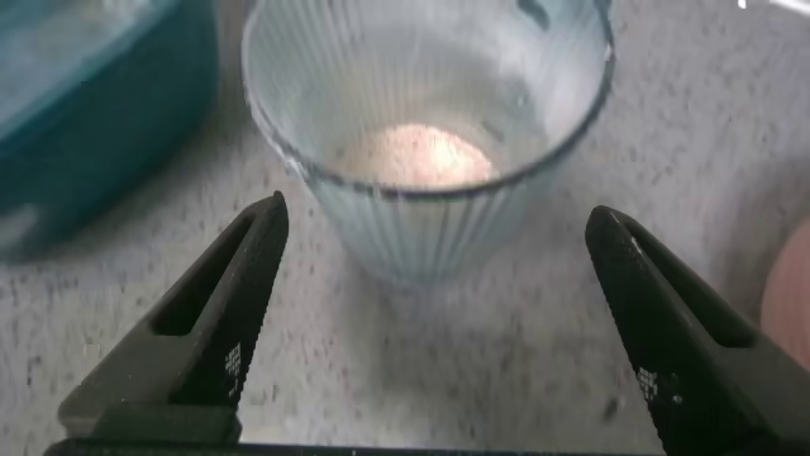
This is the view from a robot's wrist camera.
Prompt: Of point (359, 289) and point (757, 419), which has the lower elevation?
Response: point (359, 289)

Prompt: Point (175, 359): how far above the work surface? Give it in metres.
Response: 0.107 meters

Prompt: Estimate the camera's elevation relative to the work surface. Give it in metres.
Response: 0.179 meters

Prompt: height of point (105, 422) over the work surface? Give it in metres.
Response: 0.114 meters

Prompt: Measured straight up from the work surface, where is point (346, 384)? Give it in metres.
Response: 0.000 meters

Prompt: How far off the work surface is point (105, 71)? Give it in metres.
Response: 0.079 meters

